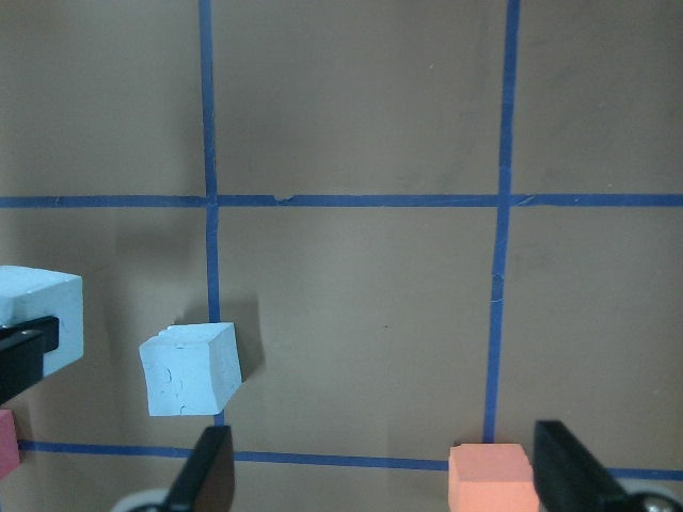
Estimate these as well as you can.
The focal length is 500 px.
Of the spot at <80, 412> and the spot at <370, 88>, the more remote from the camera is the spot at <80, 412>.
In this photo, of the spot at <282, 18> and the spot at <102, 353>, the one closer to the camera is the spot at <282, 18>.
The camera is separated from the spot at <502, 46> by 38.5 cm.
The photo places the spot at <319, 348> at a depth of 44.0 cm.
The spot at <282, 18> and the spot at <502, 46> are 17.4 cm apart.
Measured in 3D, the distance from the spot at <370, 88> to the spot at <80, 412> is 40.1 cm.
